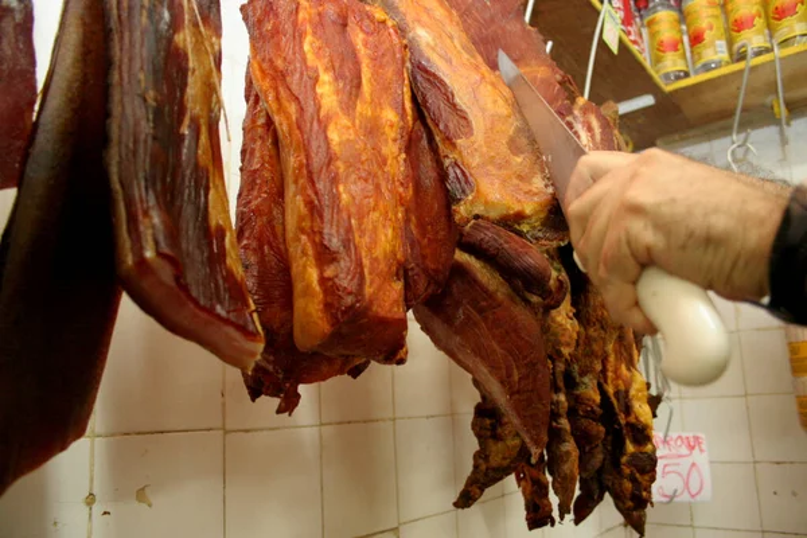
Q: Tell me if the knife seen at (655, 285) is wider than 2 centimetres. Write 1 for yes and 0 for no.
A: 1
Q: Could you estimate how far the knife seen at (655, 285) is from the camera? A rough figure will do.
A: ~64 centimetres
